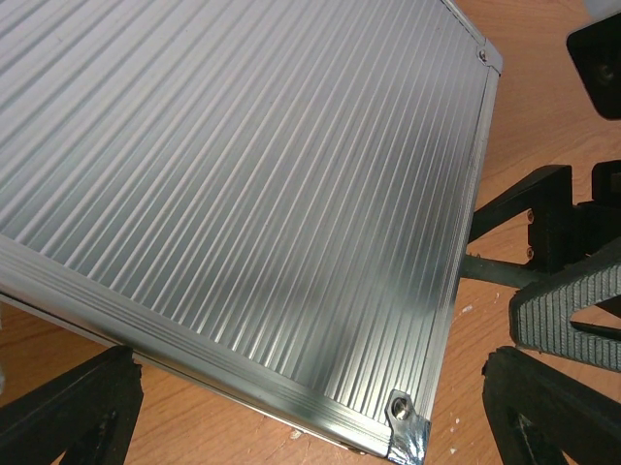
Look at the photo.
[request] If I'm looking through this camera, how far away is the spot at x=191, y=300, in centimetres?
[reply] 8.9 centimetres
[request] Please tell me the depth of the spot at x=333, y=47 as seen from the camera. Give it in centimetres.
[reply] 13.4 centimetres
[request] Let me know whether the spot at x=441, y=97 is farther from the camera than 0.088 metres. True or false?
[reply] true
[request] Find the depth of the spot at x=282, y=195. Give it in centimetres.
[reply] 10.9 centimetres
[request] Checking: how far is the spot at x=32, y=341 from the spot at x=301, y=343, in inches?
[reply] 3.6 inches
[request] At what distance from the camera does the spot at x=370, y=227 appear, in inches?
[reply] 4.9 inches
